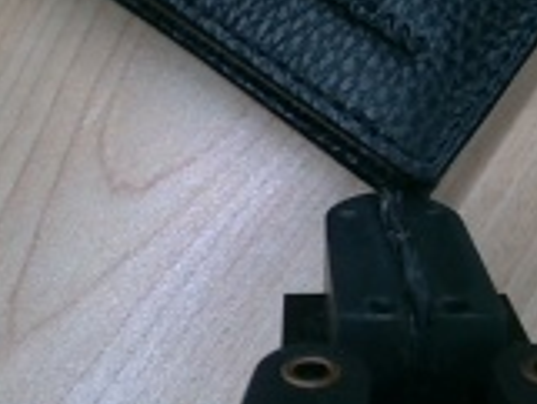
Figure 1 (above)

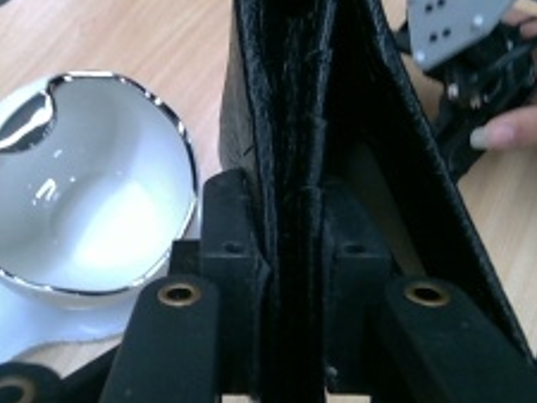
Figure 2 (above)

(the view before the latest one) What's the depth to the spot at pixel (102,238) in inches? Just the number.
5
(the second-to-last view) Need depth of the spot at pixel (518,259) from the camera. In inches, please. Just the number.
4
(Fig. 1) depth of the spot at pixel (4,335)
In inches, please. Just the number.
5
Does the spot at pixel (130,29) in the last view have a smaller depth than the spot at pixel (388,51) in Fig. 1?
No
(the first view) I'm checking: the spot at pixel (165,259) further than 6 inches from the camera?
No
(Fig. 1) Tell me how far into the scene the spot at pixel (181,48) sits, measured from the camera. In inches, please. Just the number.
5
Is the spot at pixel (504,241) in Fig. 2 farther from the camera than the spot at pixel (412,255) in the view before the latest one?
Yes
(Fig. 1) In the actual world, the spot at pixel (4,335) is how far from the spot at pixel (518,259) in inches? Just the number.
3
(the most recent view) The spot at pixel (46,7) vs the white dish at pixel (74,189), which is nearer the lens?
white dish at pixel (74,189)
